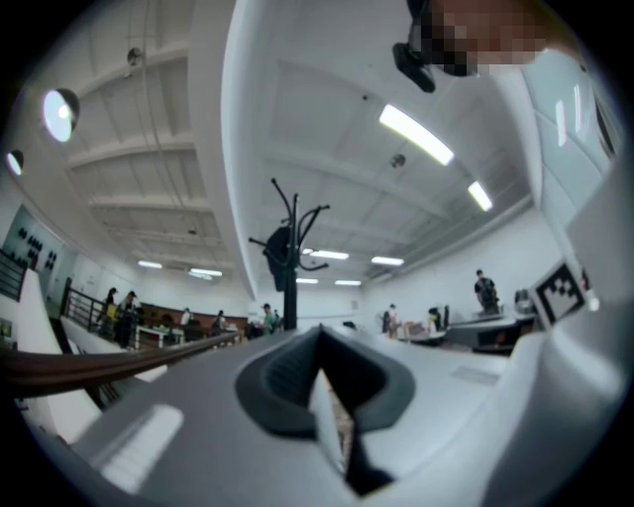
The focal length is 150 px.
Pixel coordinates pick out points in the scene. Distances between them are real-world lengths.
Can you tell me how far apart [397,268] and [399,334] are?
2.442m

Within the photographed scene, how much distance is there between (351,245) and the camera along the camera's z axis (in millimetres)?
4840

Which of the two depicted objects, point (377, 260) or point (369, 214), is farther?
point (377, 260)

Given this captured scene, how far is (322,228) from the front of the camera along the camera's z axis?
3.933 metres

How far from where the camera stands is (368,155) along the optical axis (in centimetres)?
229.8

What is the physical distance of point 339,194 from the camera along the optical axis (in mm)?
3094

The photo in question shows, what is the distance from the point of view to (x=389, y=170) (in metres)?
2.547

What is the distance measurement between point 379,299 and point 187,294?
25.056ft

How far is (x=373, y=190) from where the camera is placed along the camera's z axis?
9.892 feet

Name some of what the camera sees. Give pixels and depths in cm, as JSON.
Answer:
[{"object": "rack", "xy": [289, 272], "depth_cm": 50.9}]

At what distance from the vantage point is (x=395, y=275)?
225.64 inches

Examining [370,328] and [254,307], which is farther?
[370,328]

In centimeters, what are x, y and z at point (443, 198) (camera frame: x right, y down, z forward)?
(327.1, -144.1, 308.9)

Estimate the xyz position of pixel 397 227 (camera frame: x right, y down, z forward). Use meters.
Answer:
(2.430, -0.803, 4.199)

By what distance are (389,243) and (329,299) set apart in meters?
3.470

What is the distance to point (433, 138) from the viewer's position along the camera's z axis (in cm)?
118.3

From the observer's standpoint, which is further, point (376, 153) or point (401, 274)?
point (401, 274)

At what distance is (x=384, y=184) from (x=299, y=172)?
5.634 ft
